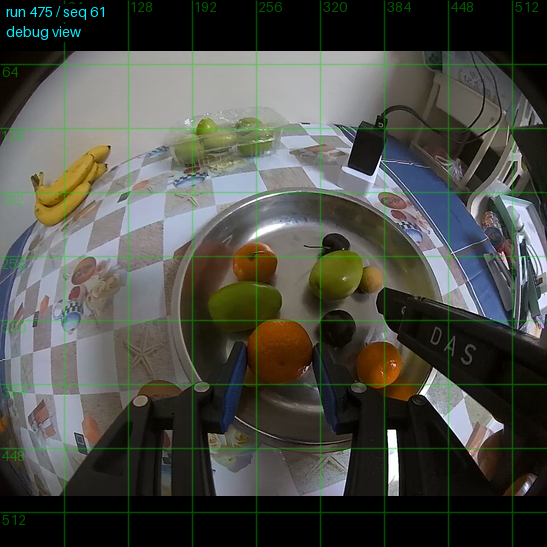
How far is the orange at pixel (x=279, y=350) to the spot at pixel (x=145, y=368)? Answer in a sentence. They're about 13.0 centimetres apart.
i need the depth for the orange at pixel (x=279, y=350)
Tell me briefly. Close to 10.9 centimetres.
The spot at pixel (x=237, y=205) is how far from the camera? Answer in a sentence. The depth is 18.7 centimetres.
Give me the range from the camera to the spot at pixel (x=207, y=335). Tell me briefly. Roughly 15.4 centimetres.
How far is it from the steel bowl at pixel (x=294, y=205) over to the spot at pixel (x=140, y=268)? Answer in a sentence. The distance is about 17.8 centimetres.
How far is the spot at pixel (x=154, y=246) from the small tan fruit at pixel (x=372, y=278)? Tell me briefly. Around 22.6 centimetres.
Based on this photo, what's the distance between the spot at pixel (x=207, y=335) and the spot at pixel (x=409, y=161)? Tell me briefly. ~51.4 centimetres
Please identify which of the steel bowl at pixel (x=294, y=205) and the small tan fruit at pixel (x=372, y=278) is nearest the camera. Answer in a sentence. The small tan fruit is nearer the lens.
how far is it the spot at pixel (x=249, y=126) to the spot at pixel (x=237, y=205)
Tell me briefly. ~23.3 centimetres
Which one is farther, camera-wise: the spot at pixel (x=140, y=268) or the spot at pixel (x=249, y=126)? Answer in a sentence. That would be the spot at pixel (x=249, y=126).
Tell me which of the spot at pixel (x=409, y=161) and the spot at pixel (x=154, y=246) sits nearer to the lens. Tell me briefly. The spot at pixel (x=154, y=246), by the look of it.
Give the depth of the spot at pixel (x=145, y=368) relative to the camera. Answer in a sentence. Its depth is about 15.0 centimetres.
